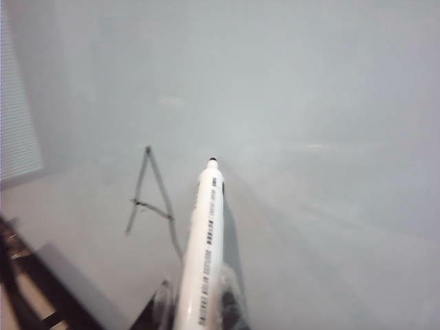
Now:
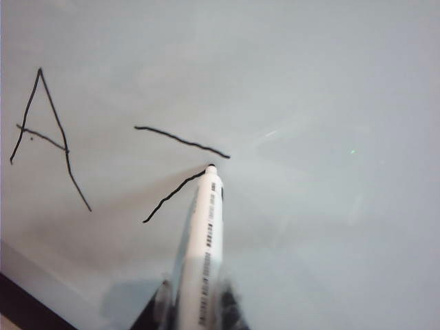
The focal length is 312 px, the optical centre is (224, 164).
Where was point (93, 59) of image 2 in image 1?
[188, 130]
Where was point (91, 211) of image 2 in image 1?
hidden
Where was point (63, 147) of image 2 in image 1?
[166, 216]
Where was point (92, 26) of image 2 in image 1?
[187, 101]
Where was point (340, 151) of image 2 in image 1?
out of view
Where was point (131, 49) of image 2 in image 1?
[220, 115]
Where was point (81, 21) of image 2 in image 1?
[178, 98]
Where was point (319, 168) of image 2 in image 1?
out of view
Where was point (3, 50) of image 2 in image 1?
[121, 135]
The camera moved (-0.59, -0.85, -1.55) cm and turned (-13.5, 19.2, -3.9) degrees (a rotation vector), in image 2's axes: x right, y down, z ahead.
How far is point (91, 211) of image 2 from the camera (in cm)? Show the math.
Same point in image 1: hidden, so can't triangulate
Depth by eye ~ 27.5 cm
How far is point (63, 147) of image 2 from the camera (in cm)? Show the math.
Same point in image 1: (166, 216)
Lens distortion: small
Corrected for the turn = (166, 216) rotated by (13.5, -19.2, 3.9) degrees = (45, 135)
Disparity in x = 45 - 63 = -18 px
Pixels from centre = 45 - 224 = -179 px
Depth = (focal length * move right - pixels from centre * move ahead) / disparity = (312 * (-0.59) - (-179) * (-1.55)) / (-18) = (-184.08 - 277.45) / (-18) = -461.53 / (-18) = 25.6 cm
